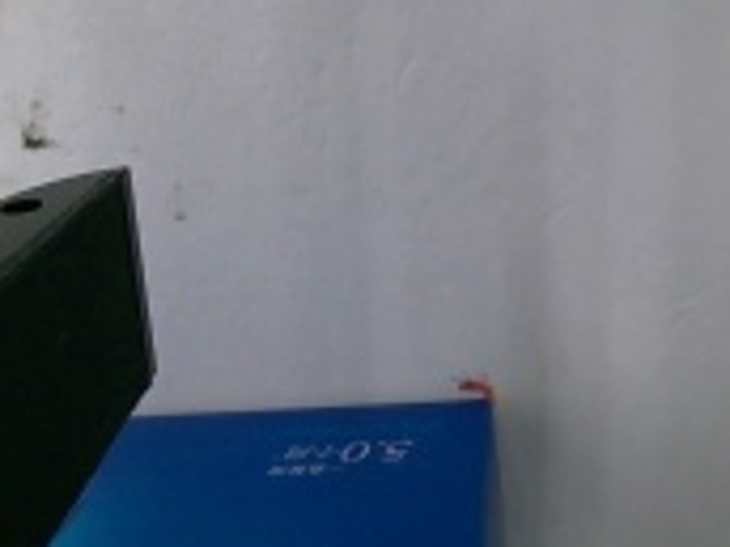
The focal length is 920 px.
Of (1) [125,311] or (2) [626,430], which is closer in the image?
(1) [125,311]

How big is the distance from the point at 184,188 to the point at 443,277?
72mm

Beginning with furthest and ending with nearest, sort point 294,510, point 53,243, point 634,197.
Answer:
point 634,197
point 294,510
point 53,243

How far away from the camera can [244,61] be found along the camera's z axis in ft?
0.785

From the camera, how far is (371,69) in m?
0.235

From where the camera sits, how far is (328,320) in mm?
255

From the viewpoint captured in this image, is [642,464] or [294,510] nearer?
[294,510]

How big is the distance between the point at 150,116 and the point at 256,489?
99 mm

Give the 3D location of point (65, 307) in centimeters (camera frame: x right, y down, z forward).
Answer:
(-2.7, 0.3, 8.9)

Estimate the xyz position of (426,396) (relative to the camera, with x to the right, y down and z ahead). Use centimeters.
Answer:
(1.8, 3.3, 25.7)

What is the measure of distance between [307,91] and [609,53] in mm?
78

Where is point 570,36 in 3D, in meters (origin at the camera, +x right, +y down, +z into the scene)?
(0.052, -0.060, 0.225)

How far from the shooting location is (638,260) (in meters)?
0.238

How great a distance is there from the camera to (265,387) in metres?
0.263

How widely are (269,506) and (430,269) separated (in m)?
0.073

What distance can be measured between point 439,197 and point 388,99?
1.13 inches

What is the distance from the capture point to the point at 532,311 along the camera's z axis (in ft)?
0.808

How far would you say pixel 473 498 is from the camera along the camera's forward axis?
207 millimetres

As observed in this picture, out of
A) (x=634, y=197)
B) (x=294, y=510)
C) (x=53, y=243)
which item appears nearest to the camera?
(x=53, y=243)

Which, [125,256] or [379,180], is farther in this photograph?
[379,180]

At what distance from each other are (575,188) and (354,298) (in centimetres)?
6.6

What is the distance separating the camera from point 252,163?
0.808 ft

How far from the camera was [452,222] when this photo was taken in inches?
9.56
